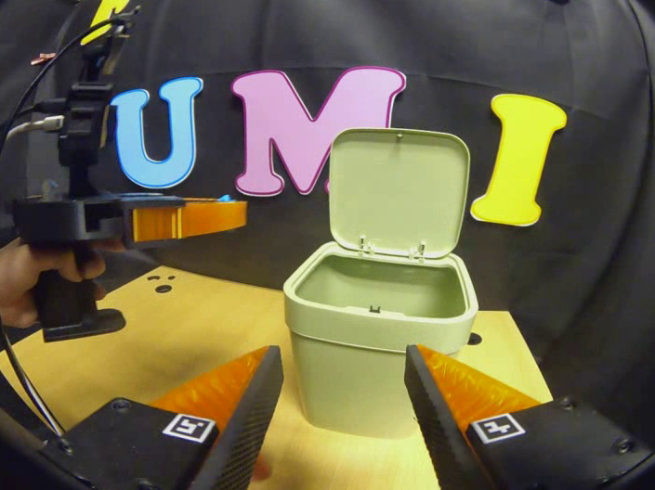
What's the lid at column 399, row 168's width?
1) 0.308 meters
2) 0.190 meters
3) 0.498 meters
2
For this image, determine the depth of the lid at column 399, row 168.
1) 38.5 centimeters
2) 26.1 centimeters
1
